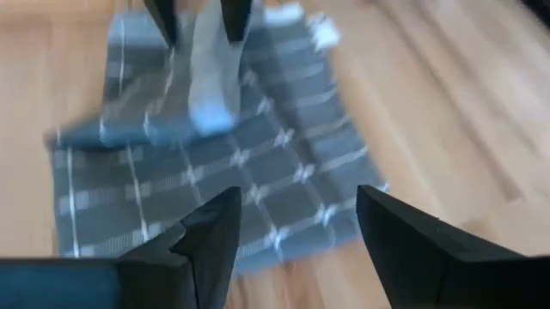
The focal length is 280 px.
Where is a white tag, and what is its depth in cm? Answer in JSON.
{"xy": [321, 25], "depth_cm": 28.3}
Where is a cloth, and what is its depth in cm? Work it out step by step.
Location: (140, 171)
Edges: (55, 139), (365, 146)
Span in pixels = √((365 − 55)² + (146 − 139)²) = 310 px
Real span ≈ 23.4 cm
Depth = focal length × real span ÷ span in pixels = 280 × 23.4 ÷ 310 = 21.1 cm
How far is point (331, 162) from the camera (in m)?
0.215
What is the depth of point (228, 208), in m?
0.083
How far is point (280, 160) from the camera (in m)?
0.209
